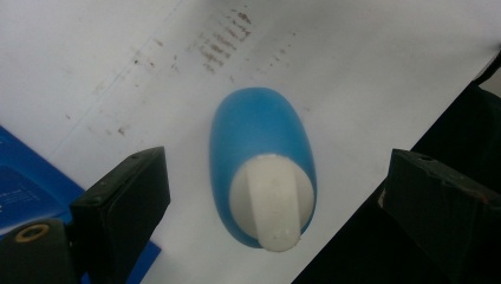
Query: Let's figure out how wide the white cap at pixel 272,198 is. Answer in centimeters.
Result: approximately 3.1 cm
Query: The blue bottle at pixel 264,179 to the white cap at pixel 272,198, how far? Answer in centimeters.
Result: approximately 0.8 cm
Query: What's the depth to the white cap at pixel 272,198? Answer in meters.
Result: approximately 0.090 m
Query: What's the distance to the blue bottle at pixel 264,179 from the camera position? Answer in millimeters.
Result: approximately 93 mm
